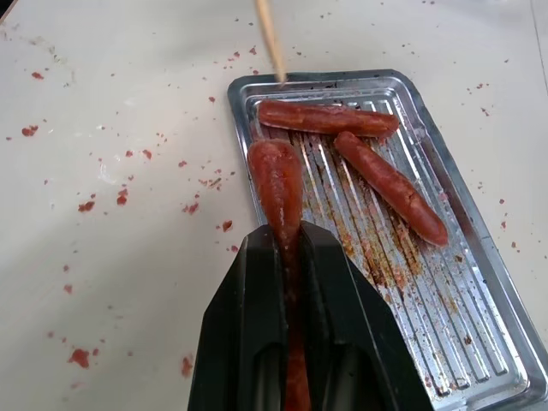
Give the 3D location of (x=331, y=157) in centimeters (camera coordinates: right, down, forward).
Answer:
(4.0, -3.0, 21.6)

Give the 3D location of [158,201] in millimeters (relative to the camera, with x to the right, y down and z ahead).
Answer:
(-61, -1, 186)

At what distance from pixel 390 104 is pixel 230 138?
4.85 inches

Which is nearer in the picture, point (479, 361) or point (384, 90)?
point (479, 361)

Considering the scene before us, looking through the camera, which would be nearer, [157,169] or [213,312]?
[213,312]

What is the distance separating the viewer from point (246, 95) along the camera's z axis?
0.710 ft

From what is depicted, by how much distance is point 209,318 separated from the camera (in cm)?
6.6

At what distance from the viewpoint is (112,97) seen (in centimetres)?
20.2

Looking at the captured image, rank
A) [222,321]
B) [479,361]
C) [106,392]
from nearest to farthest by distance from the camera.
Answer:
1. [222,321]
2. [106,392]
3. [479,361]

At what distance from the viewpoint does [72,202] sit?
0.572 ft

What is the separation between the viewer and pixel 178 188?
19.1 cm

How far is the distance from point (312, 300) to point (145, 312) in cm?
12.5

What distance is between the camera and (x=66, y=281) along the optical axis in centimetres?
16.2

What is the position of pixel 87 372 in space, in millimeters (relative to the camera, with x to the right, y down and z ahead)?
(-83, 78, 153)

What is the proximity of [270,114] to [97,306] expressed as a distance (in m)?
0.140

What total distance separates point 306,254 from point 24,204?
159 mm

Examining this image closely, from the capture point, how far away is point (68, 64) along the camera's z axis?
202 mm

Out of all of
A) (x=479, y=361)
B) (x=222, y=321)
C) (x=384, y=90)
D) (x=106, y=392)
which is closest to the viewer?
(x=222, y=321)

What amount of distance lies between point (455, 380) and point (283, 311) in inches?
6.95

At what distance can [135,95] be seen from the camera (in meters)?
0.206

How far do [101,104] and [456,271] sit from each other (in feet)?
0.784

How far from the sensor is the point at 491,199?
0.242 meters

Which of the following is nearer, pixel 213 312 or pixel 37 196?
pixel 213 312
